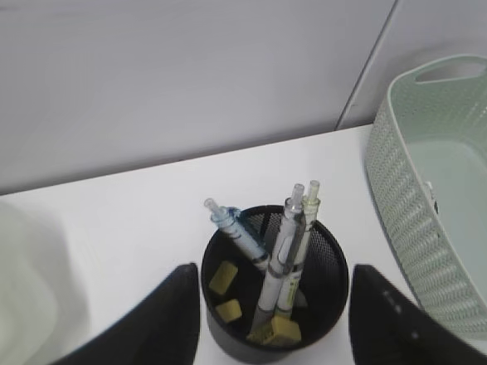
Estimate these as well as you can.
Q1. How far ahead, along the approach direction, is the pen holder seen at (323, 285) from the gripper fingers in cm?
A1. About 12.1 cm.

Q2. Approach-axis distance from fingertips to the eraser seen at (224, 277), please. Measure in cm.
A2. About 12.2 cm.

Q3. Which way is the pen holder, left or right of the gripper jaws?
A3. Right.

Q4. Lateral shift needed to align the end effector with the eraser seen at (224, 277) in cm?
A4. 3.0 cm to the left.

